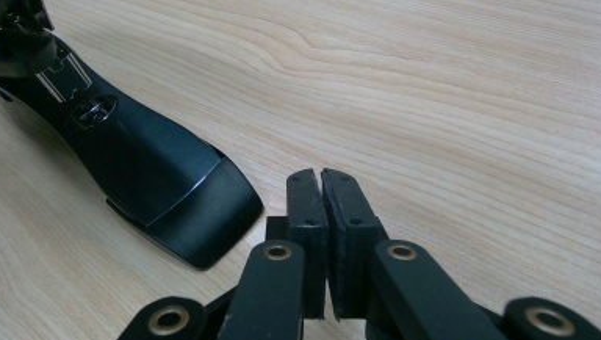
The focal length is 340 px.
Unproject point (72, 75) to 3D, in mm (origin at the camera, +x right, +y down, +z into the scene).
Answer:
(-110, -45, 161)

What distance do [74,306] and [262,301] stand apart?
0.120m

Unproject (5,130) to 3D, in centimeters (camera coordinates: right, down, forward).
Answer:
(-17.8, -2.4, 19.8)

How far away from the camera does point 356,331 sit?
11.6 cm

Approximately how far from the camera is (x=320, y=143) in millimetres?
168

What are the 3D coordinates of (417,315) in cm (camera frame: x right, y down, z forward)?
(1.7, 2.1, 4.8)

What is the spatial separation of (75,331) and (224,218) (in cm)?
7.0

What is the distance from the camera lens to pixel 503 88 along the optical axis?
178 mm

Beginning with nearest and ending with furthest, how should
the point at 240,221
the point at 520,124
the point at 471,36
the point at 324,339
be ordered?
the point at 324,339
the point at 240,221
the point at 520,124
the point at 471,36

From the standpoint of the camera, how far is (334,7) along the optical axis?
239mm

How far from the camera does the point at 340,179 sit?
8.8 cm

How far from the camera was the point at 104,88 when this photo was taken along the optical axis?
176mm

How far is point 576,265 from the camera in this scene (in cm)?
12.3

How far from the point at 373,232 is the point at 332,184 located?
2.0 centimetres

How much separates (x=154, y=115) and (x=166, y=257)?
0.242ft

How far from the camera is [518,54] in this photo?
0.192m

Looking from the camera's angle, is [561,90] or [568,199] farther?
[561,90]

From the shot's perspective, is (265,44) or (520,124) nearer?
(520,124)

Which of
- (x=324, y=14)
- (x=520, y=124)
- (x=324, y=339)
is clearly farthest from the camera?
(x=324, y=14)

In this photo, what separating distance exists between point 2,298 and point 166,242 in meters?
0.075

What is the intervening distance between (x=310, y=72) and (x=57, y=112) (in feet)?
0.455

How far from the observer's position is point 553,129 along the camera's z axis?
0.522 ft

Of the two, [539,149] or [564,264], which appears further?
[539,149]
